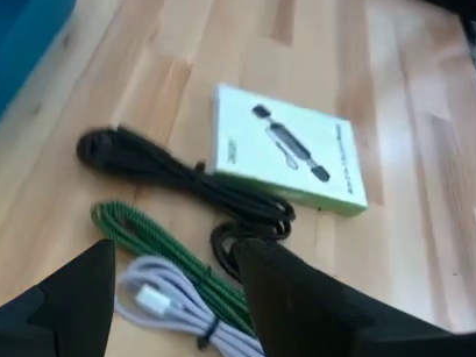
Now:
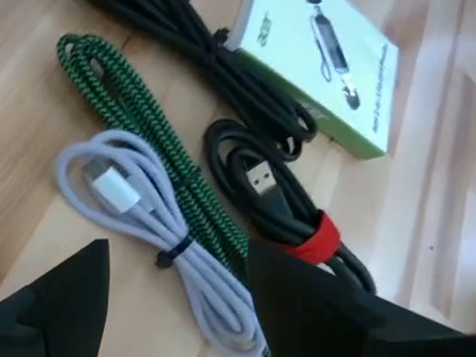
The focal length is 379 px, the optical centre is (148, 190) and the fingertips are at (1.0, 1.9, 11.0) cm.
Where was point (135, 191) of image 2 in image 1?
[166, 297]
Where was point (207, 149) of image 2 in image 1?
[214, 250]
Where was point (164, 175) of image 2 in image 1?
[185, 279]
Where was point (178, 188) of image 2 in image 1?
[198, 285]
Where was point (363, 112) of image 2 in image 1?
[335, 181]
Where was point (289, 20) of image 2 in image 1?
[249, 137]
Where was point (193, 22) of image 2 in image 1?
[177, 165]
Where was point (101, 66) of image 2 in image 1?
[123, 218]
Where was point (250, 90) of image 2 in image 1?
[234, 199]
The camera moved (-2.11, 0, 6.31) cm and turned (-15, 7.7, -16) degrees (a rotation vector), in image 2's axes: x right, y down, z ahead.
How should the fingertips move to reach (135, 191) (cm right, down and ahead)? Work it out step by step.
Same point in image 1: (166, 297)
Lens distortion: small
Corrected for the turn = (166, 297) rotated by (15, -7.7, 16) degrees = (100, 190)
Disparity in x = 100 − 135 = -35 px
Pixels from centre = 100 − 148 = -48 px
Depth = (focal length × move right − pixels from centre × move ahead) / disparity = (379 × (-2.11) − (-48) × 6.31) / (-35) = (-799.69 − (-302.88)) / (-35) = -496.81 / (-35) = 14.2 cm
Right of the camera = (x − centre x) × depth / focal length = (135 − 148) × 14.2 / 379 = -0.5 cm
Down from the camera = (y − centre y) × depth / focal length = (191 − 190) × 14.2 / 379 = 0.0 cm
Offset = (right, down, depth) − fingertips = (-0.5, 0.0, 14.2) − (1.0, 1.9, 11.0) = (-1.5, -1.9, 3.2) cm
Would the fingertips close on that exact spot? no
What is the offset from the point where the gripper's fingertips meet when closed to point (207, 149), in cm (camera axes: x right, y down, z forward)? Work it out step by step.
Same point in image 1: (214, 250)
Lens distortion: small
Corrected for the turn = (214, 250) rotated by (15, -7.7, 16) degrees = (157, 160)
Disparity in x = 157 − 207 = -50 px
Pixels from centre = 157 − 148 = 9 px
Depth = (focal length × move right − pixels from centre × move ahead) / disparity = (379 × (-2.11) − 9 × 6.31) / (-50) = (-799.69 − 56.79) / (-50) = -856.48 / (-50) = 17.1 cm
Right of the camera = (x − centre x) × depth / focal length = (207 − 148) × 17.1 / 379 = 2.7 cm
Down from the camera = (y − centre y) × depth / focal length = (149 − 190) × 17.1 / 379 = -1.8 cm
Offset = (right, down, depth) − fingertips = (2.7, -1.8, 17.1) − (1.0, 1.9, 11.0) = (1.7, -3.7, 6.1) cm
Would the fingertips close on that exact spot? no
